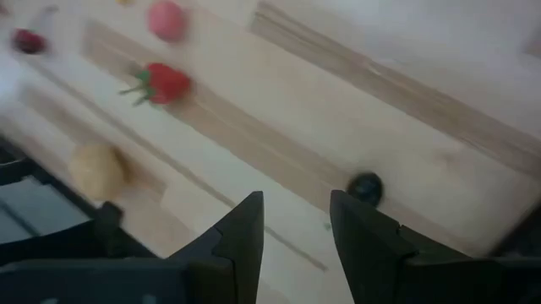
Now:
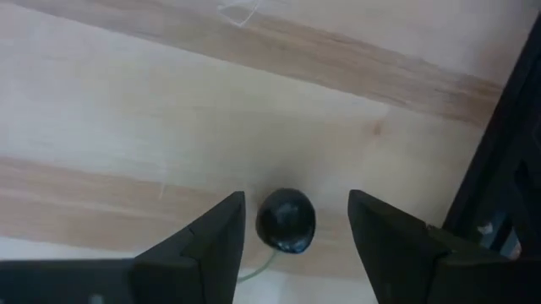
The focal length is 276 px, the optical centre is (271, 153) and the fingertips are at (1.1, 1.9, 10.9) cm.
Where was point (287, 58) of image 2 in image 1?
[399, 98]
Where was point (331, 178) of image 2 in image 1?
[404, 180]
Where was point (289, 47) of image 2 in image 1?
[403, 92]
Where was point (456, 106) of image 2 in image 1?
[523, 161]
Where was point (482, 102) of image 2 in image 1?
out of view
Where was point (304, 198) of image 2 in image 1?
[380, 182]
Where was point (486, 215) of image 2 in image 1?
[520, 249]
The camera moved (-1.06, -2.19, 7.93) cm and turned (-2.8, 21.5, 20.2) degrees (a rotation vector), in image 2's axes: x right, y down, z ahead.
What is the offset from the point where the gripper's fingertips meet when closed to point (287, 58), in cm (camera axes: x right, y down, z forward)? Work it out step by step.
In image 1: (399, 98)
Lens distortion: small
With the camera's turn undone = (399, 98) rotated by (2.8, -21.5, -20.2) degrees = (264, 68)
Parallax in x = 264 - 287 = -23 px
Pixels from centre = 264 - 271 = -7 px
Depth = (focal length · move right - pixels from centre · move ahead) / parallax = (276 · (-1.06) - (-7) · 7.93) / (-23) = (-292.56 - (-55.51)) / (-23) = -237.05 / (-23) = 10.3 cm
Right of the camera = (x - centre x) · depth / focal length = (287 - 271) · 10.3 / 276 = 0.6 cm
Down from the camera = (y - centre y) · depth / focal length = (58 - 153) · 10.3 / 276 = -3.5 cm
From the fingertips = (right, down, depth) - fingertips = (0.6, -3.5, 10.3) - (1.1, 1.9, 10.9) = (-0.5, -5.4, -0.6) cm
Between the fingers? no
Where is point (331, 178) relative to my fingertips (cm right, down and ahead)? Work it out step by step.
In image 1: (404, 180)
Lens distortion: small
With the camera's turn undone = (404, 180) rotated by (2.8, -21.5, -20.2) degrees = (292, 139)
Parallax in x = 292 - 331 = -39 px
Pixels from centre = 292 - 271 = 21 px
Depth = (focal length · move right - pixels from centre · move ahead) / parallax = (276 · (-1.06) - 21 · 7.93) / (-39) = (-292.56 - 166.53) / (-39) = -459.09 / (-39) = 11.8 cm
Right of the camera = (x - centre x) · depth / focal length = (331 - 271) · 11.8 / 276 = 2.6 cm
Down from the camera = (y - centre y) · depth / focal length = (178 - 153) · 11.8 / 276 = 1.1 cm
From the fingertips = (right, down, depth) - fingertips = (2.6, 1.1, 11.8) - (1.1, 1.9, 10.9) = (1.5, -0.8, 0.9) cm
Between the fingers? maybe
